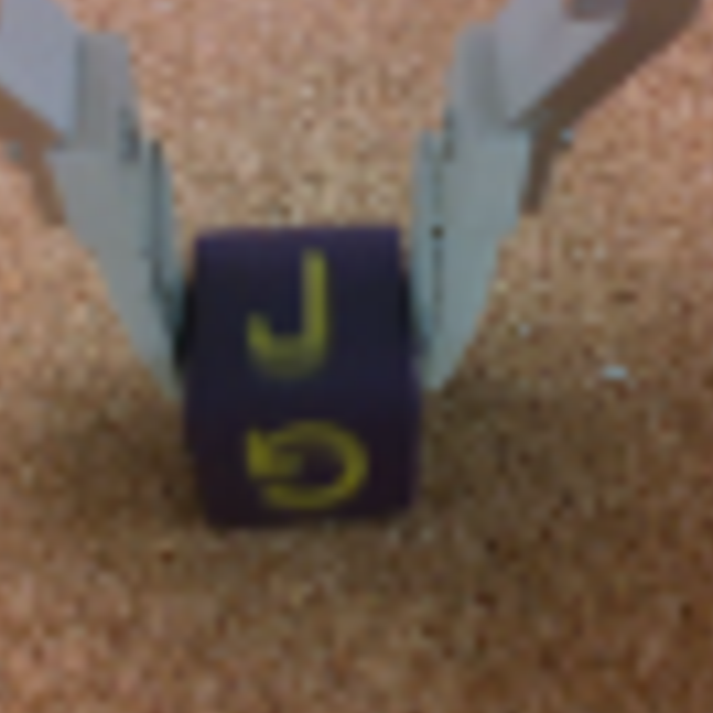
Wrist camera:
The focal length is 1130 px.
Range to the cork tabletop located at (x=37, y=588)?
0.179 metres
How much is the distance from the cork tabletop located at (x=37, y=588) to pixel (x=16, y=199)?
0.091 metres
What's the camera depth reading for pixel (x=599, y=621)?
0.175 metres
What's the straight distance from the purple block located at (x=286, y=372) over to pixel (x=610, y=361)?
0.070 metres
